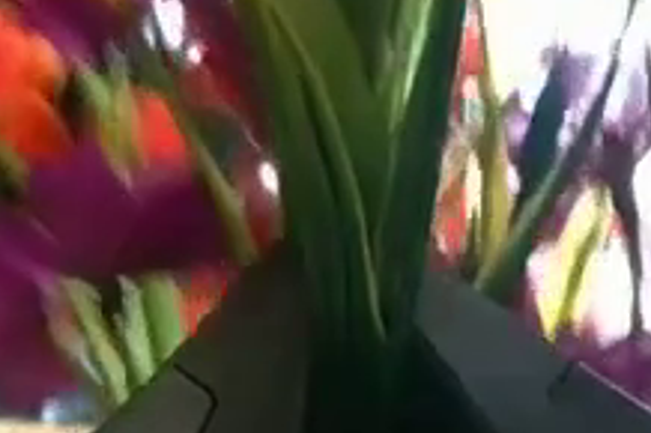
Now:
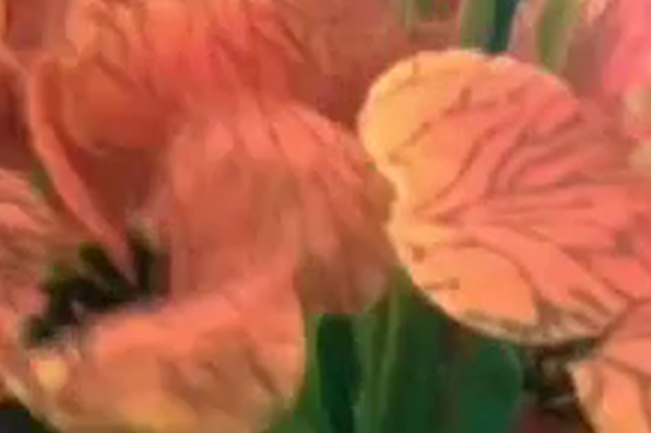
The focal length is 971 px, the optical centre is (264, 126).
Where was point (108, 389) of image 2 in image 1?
moved
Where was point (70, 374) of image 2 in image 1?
moved
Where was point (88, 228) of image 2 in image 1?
moved
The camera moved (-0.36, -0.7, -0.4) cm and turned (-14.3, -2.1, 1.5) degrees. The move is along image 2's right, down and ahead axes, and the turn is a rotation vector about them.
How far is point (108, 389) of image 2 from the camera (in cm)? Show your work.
Same point in image 1: it moved, so can't triangulate
Estimated depth ~ 6.9 cm
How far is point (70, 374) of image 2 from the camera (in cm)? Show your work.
Same point in image 1: it moved, so can't triangulate
Estimated depth ~ 7.0 cm
